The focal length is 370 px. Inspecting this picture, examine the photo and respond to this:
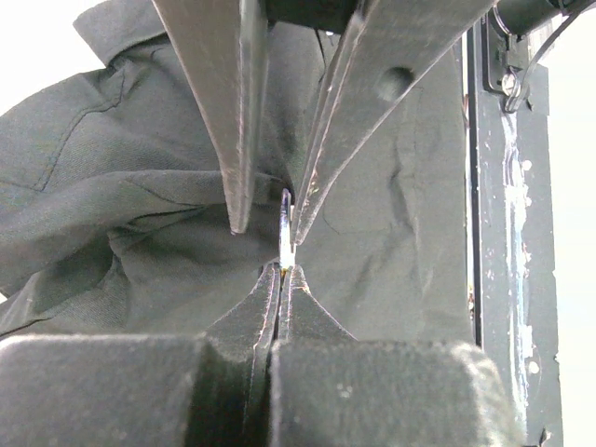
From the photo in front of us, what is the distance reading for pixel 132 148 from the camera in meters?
0.201

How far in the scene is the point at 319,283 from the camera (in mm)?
317

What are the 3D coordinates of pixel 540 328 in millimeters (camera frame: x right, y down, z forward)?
(286, 119, 429)

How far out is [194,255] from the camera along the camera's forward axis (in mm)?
230

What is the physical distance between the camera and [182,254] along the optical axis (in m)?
0.227

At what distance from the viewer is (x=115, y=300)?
211 millimetres

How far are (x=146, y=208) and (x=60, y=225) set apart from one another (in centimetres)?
3.7

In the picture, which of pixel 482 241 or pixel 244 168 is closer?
pixel 244 168

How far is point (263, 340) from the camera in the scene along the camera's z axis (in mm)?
76

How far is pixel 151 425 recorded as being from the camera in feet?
0.098

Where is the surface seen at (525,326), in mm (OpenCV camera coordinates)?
(262, 115, 420)

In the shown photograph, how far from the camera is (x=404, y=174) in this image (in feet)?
1.169

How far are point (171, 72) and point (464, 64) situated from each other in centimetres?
34.5

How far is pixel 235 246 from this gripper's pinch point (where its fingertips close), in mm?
96

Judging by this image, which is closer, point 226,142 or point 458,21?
point 458,21

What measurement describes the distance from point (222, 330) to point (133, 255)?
0.506 feet

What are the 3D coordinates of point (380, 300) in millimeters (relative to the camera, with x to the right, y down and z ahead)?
(74, 67, 335)

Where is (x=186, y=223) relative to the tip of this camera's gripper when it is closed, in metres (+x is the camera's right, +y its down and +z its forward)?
(-0.063, -0.021, 0.073)

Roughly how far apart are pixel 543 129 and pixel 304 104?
39.4 cm

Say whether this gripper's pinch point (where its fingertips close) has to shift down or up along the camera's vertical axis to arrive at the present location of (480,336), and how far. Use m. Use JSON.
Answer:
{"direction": "down", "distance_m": 0.099}

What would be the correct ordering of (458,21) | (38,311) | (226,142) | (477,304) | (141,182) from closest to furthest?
(458,21) < (226,142) < (141,182) < (38,311) < (477,304)

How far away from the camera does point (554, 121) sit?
470 mm

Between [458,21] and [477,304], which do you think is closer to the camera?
[458,21]

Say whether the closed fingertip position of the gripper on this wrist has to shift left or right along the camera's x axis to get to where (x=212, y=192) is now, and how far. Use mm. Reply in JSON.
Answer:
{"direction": "left", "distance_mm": 33}

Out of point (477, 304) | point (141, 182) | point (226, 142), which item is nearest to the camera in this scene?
point (226, 142)

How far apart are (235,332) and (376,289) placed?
0.270 metres

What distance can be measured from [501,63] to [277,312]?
46.7cm
